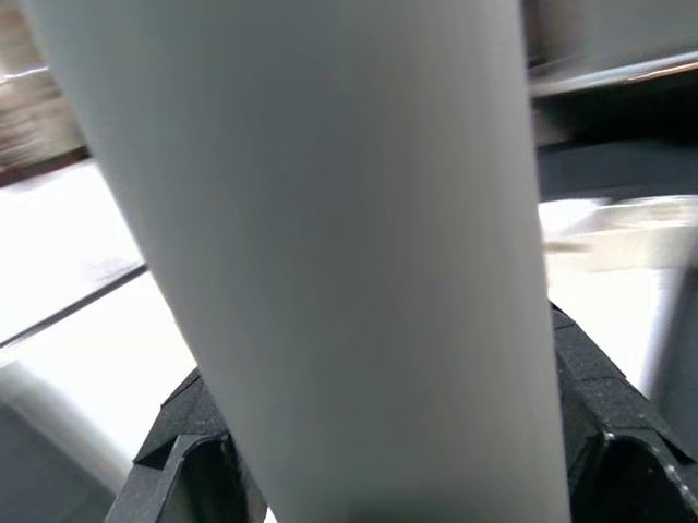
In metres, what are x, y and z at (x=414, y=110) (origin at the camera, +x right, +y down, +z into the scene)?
(0.006, -0.013, 0.038)

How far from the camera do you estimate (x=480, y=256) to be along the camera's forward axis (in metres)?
0.044

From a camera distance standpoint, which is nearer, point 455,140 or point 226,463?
point 455,140

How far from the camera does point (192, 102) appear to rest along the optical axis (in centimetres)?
3.8

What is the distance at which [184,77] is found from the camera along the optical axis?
3.7cm

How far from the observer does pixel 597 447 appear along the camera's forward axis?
61 millimetres

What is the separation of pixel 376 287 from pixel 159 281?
1.06 inches

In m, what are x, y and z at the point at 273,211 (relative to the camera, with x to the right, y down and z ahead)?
(-0.007, -0.004, 0.041)

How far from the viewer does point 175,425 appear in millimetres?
65

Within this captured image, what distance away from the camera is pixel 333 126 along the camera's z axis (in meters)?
0.037

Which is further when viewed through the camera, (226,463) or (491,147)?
(226,463)

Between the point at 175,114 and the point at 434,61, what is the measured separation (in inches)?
0.90

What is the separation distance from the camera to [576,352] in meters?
0.071

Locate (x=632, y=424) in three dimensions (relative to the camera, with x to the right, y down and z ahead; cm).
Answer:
(3.8, 2.2, 6.0)

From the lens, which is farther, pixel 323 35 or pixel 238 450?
pixel 238 450

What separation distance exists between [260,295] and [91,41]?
0.027 meters

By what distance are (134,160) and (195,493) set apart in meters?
0.046

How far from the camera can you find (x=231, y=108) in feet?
0.122

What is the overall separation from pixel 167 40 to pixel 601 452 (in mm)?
70

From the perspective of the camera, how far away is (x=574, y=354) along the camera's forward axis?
2.80 inches
